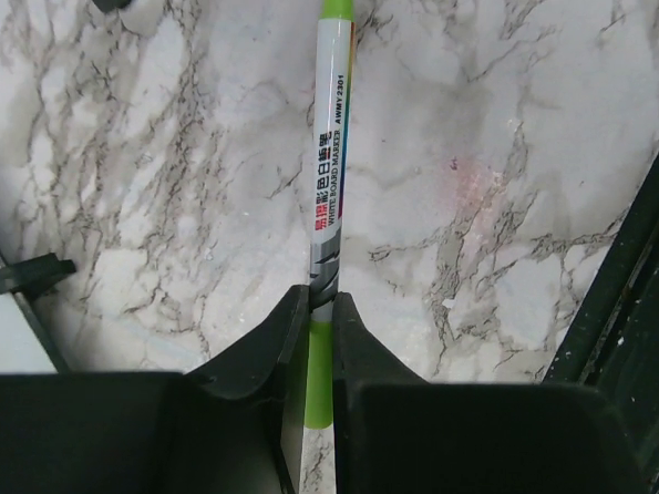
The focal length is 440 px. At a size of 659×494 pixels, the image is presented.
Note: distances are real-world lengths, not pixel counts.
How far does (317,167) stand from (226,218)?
5.52 inches

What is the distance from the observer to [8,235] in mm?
264

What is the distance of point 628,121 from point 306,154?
195mm

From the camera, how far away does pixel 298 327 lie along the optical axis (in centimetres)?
11.7

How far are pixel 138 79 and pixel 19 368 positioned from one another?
17.5 cm

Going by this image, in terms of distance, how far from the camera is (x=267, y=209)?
0.261 meters

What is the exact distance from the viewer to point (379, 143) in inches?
10.19

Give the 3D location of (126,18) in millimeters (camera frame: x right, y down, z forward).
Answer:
(-122, -137, 260)

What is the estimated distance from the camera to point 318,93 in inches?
5.08

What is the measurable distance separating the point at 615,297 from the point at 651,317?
25mm

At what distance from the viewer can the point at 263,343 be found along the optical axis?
0.318 ft

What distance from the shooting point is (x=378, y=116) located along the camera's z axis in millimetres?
258

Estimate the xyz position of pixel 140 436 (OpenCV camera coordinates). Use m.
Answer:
(-0.016, 0.016, 0.035)

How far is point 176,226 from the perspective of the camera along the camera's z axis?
262 millimetres

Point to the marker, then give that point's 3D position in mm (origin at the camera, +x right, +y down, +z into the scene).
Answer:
[333,144], at (1, -31, 131)
